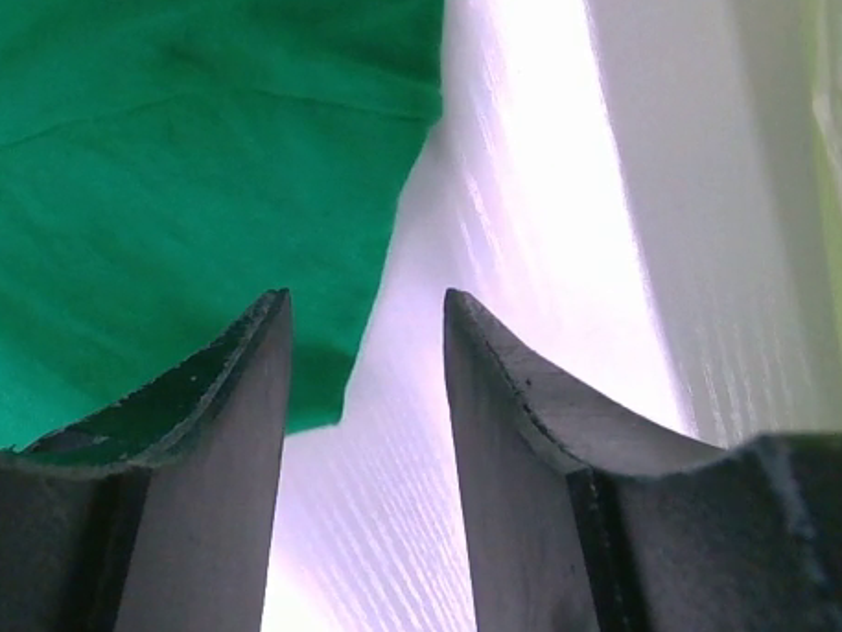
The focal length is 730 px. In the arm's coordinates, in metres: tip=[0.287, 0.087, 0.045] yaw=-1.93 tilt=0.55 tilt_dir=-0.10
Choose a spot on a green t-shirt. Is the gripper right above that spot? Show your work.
Green t-shirt: pixel (107, 34)
Where the gripper would land: (393, 229)
Gap right in the image ~ -0.070 m
Gap up in the image ~ 0.050 m
Image right, in the arm's axes = (cos(yaw), sin(yaw)) = (cos(-1.93), sin(-1.93)) = (-0.352, -0.936)
Image up, in the arm's axes = (-sin(yaw), cos(yaw)) = (0.936, -0.352)
Move = gap right * image right + gap up * image up = -0.070 * (-0.352, -0.936) + 0.050 * (0.936, -0.352) = (0.071, 0.048) m
Target = tip + move = (0.287, 0.087) + (0.071, 0.048) = (0.358, 0.135) m
Length of the move = sqrt(0.071**2 + 0.048**2) = 0.086 m
Lined up (within 0.02 m)? 0.086 >= 0.02, so no
